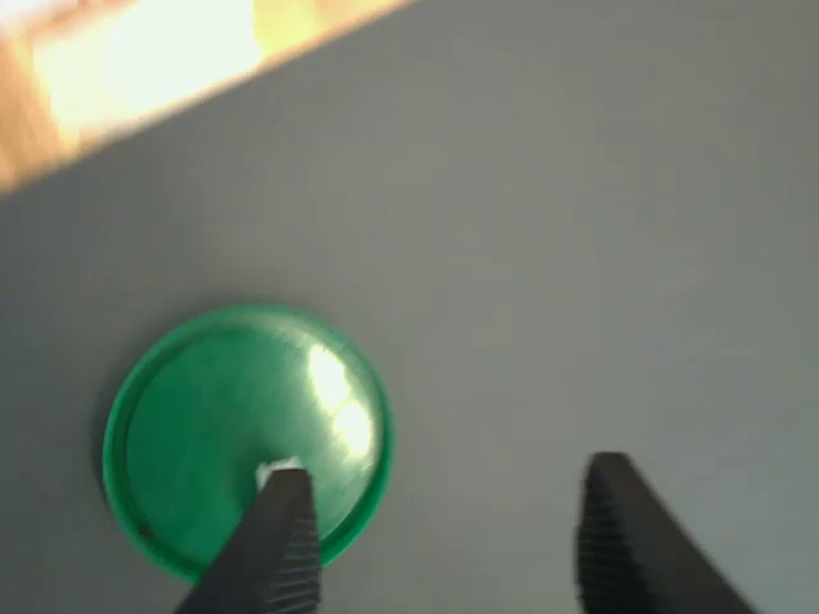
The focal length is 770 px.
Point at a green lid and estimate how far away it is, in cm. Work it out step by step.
Position in the image: (248, 386)
Edges: (102, 456), (389, 422)
Size in the image = √((389 - 102)² + (456 - 422)²) = 289 px
Actual size ≈ 8.8 cm
Depth = focal length · actual size / size in the image = 770 · 8.8 / 289 = 23.4 cm
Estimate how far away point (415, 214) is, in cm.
25.4
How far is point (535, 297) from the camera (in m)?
0.27
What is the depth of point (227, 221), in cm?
23.9
